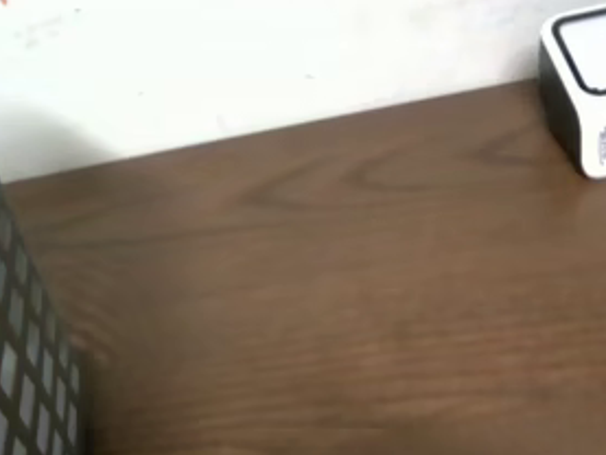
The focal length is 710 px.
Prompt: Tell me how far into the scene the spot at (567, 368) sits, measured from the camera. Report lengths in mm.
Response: 426 mm

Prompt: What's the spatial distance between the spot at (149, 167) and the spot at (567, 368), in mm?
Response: 416 mm

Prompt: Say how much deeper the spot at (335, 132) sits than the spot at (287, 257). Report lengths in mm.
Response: 114 mm

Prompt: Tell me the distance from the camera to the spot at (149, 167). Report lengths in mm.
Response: 671 mm

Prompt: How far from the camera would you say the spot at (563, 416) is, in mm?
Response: 402 mm

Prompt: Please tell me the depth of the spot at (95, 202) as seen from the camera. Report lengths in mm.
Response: 647 mm

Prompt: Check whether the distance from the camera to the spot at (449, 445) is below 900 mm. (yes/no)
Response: yes

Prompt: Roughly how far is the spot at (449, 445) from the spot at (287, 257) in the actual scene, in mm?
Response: 202 mm

